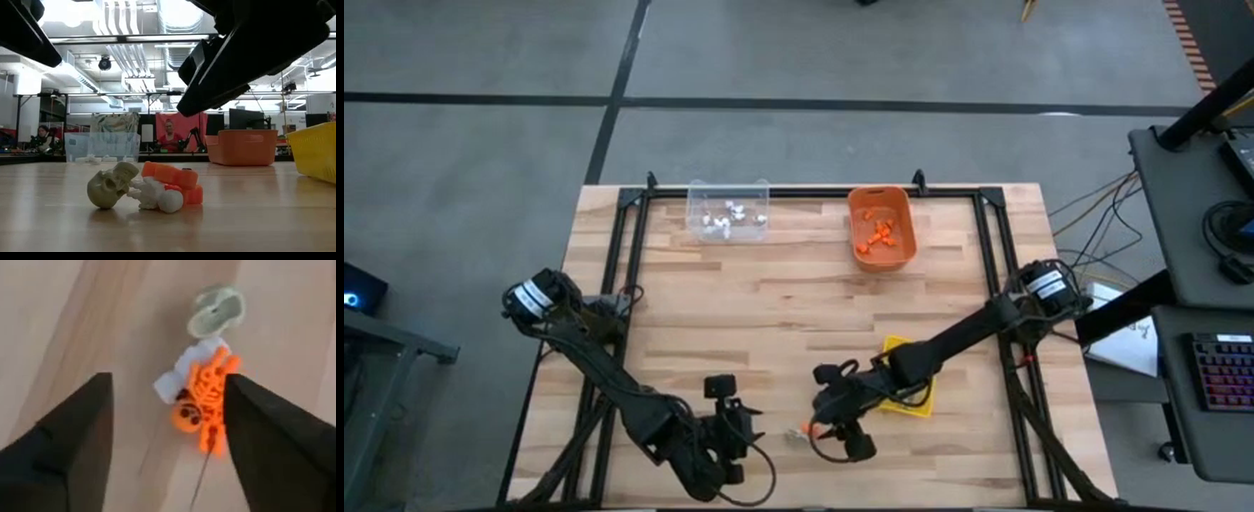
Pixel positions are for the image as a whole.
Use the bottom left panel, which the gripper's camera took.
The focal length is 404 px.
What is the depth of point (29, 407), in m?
0.182
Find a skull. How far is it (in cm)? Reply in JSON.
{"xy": [216, 311], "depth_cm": 17.0}
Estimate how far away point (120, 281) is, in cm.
20.1
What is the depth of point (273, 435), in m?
0.077
